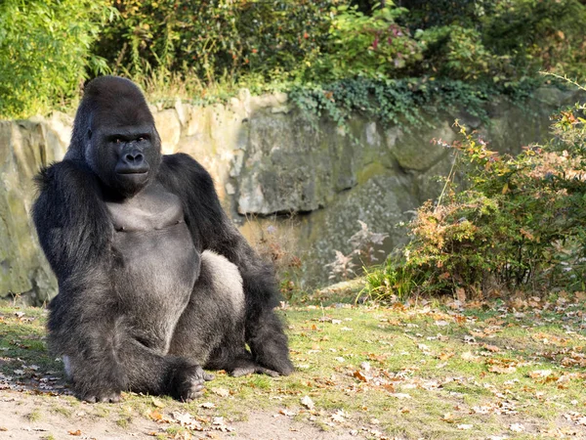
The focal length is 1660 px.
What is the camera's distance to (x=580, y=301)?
47.4ft

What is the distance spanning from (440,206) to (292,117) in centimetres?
661

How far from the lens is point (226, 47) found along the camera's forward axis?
881 inches

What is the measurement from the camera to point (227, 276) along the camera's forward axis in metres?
9.18

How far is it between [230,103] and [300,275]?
7.95 feet

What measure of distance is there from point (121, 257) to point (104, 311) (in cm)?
44

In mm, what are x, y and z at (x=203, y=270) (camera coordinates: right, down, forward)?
(-493, 278, 9148)

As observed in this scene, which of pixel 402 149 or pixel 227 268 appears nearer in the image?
pixel 227 268

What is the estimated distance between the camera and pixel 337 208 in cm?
2175

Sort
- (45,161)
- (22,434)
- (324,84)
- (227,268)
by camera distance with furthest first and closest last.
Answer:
(324,84)
(45,161)
(227,268)
(22,434)

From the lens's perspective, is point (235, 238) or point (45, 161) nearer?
point (235, 238)

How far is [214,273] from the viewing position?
360 inches

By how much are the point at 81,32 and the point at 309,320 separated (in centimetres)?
693

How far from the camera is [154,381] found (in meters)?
8.41

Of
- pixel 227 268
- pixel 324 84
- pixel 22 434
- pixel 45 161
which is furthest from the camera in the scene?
pixel 324 84

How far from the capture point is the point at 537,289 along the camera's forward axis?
15.0 meters

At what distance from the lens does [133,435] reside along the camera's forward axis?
7.35 m

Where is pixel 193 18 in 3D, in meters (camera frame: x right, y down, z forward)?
(-1.33, -2.70, 22.19)

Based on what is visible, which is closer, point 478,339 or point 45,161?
point 478,339

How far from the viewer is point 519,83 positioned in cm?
2281

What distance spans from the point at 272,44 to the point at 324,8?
1.02 m

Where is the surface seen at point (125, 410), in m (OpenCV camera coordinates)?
(-0.79, 0.90, 7.86)

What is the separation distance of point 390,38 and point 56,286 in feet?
24.4
